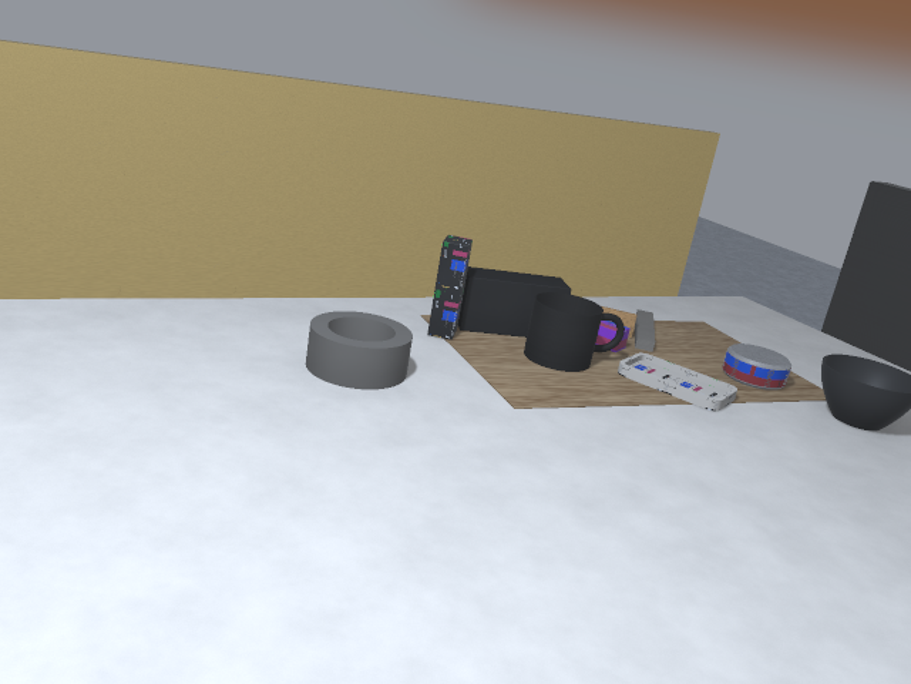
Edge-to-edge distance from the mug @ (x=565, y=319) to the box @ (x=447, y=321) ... 9.3 cm
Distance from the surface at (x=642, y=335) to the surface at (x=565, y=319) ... 21.3 cm
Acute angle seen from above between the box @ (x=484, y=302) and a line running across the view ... 9 deg
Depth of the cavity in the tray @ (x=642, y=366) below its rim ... 0.8 cm
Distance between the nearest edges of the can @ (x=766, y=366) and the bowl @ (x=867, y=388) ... 4.5 cm
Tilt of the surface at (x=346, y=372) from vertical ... 0 deg
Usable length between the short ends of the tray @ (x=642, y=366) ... 12.6 cm
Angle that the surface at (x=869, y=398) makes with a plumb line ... 16 deg
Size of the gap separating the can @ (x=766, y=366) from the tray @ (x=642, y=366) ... 5.6 cm
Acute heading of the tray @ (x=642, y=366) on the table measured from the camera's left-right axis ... 37 deg
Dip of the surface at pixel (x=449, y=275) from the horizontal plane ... 90 deg
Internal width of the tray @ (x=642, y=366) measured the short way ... 6.3 cm
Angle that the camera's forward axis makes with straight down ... 70 deg
